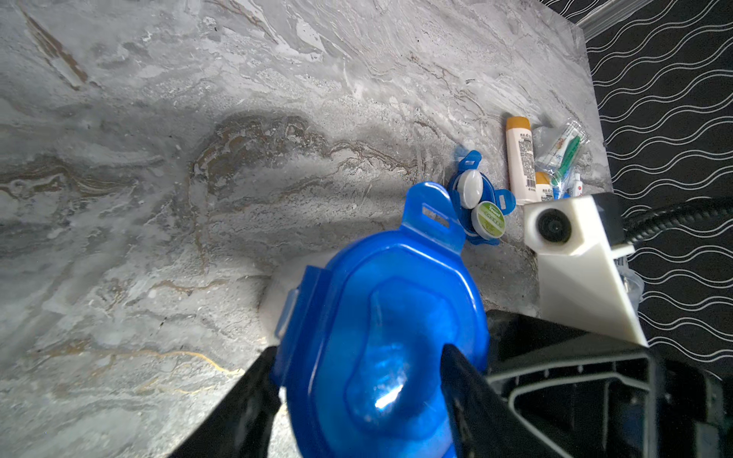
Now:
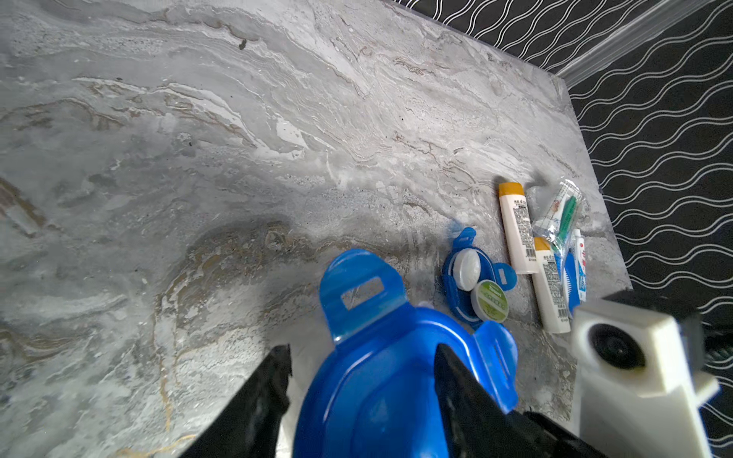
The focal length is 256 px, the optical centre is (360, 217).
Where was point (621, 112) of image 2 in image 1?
[636, 65]
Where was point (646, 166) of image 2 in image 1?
[653, 121]
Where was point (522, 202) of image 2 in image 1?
[528, 136]
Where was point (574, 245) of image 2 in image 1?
[573, 188]
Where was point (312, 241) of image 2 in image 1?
[328, 140]
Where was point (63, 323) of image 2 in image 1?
[110, 170]
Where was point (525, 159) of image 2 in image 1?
[534, 101]
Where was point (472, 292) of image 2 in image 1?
[473, 210]
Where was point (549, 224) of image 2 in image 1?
[551, 159]
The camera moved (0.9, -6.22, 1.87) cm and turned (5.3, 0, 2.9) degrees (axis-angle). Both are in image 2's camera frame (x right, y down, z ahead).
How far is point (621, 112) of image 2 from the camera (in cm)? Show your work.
Same point in image 1: (636, 65)
Lens distortion: small, but non-square pixels can throw off triangulation
Depth by eye ≈ 54.6 cm
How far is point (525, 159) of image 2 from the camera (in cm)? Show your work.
Same point in image 1: (534, 101)
Lens distortion: small, but non-square pixels can throw off triangulation
Depth by eye ≈ 39.3 cm
